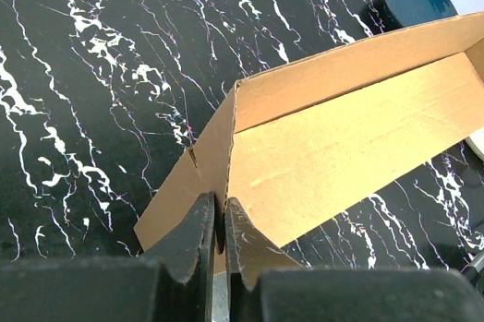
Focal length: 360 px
The paper box at (345, 144) lies roughly 10.0 centimetres from the fingertips.
